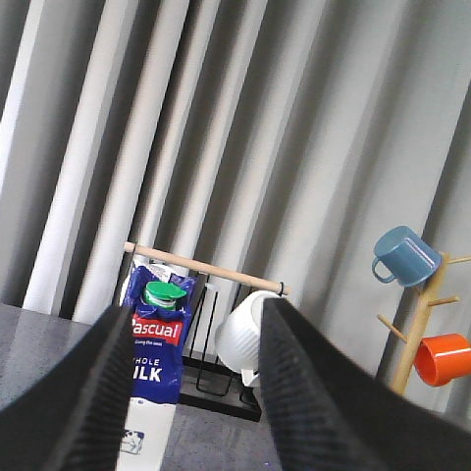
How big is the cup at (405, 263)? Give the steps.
Actual span ≈ 9.4 cm
Opposite edges: (378, 240), (425, 280)
Span in pixels = √((425 − 378)² + (280 − 240)²) = 62 px
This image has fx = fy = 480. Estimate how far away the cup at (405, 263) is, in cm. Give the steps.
Distance from the camera = focal length × actual span ÷ span in pixels = 480 × 9.4 ÷ 62 = 72.8 cm
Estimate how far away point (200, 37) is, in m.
0.804
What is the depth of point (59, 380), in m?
0.081
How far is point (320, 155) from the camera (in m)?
0.834
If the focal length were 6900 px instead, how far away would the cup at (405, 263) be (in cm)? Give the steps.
Distance from the camera = focal length × actual span ÷ span in pixels = 6900 × 9.4 ÷ 62 = 1046.1 cm
